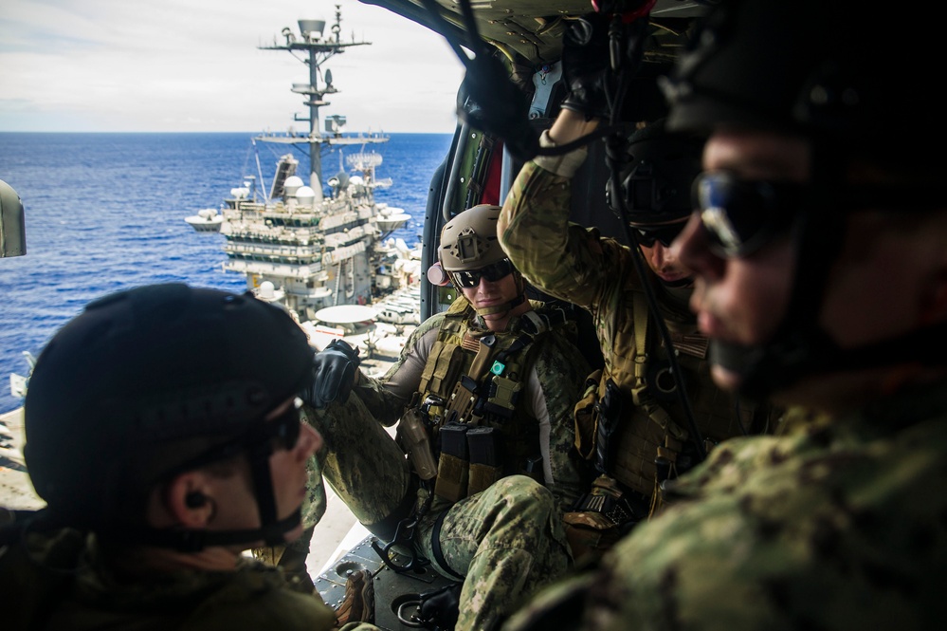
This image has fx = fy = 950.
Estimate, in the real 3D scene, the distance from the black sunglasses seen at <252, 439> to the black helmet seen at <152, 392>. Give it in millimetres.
~96 mm
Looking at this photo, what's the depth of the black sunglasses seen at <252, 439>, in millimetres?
~846 mm
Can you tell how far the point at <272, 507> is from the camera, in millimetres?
~862 mm
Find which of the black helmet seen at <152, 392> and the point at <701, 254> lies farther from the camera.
the black helmet seen at <152, 392>
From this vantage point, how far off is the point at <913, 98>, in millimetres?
~577 mm
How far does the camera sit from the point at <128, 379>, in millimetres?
~808 mm
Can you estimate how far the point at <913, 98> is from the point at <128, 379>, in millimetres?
~632 mm
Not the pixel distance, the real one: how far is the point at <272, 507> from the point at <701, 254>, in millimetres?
~453 mm
